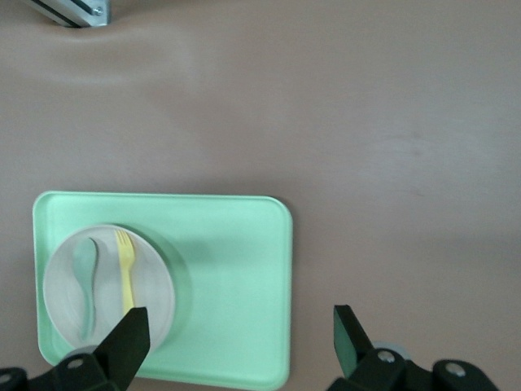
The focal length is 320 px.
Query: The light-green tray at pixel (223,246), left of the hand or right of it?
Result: Looks like left.
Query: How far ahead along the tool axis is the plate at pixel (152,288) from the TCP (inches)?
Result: Around 10.6 in forward.
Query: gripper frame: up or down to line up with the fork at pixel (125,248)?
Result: To aim directly at the fork at pixel (125,248), the end effector must shift, in its own frame, down.
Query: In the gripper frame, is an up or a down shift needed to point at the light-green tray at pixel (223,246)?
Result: The gripper should go down.
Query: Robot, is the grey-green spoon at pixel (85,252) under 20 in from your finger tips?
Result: yes
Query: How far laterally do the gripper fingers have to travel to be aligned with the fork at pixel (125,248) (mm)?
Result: Something like 177 mm to the left.
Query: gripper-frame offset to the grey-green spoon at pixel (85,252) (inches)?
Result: Shift 9.3 in to the left, 2.0 in down and 10.8 in forward.
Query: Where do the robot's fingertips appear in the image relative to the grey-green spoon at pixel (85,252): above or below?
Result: The robot's fingertips appear below the grey-green spoon at pixel (85,252) in the image.
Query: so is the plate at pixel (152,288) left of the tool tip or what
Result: yes
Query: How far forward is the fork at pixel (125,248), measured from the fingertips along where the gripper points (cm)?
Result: The fork at pixel (125,248): 27.2 cm.
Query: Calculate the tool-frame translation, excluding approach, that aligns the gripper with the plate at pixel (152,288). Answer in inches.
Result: Aligning the claw with the plate at pixel (152,288) in the gripper's own frame takes 5.6 in to the left and 4.0 in down.
